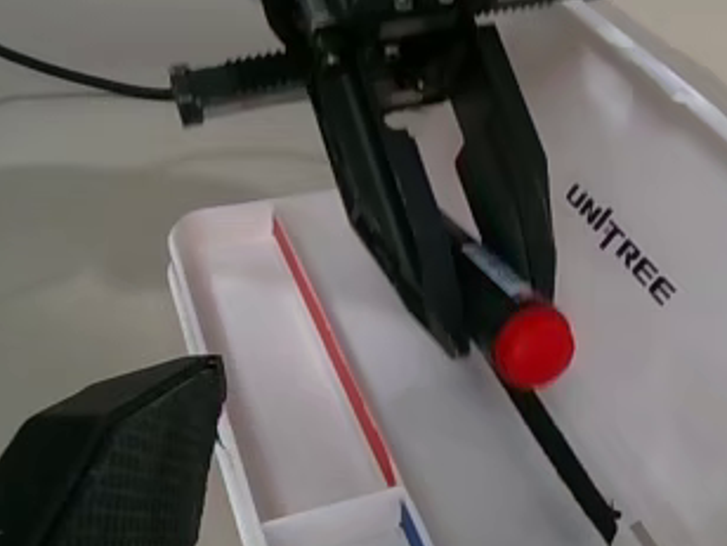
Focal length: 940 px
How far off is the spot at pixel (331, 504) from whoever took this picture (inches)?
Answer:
10 inches
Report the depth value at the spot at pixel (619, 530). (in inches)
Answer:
9 inches
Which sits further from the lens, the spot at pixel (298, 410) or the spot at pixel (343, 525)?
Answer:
the spot at pixel (298, 410)
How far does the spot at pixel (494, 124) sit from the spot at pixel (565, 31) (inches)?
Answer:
2 inches
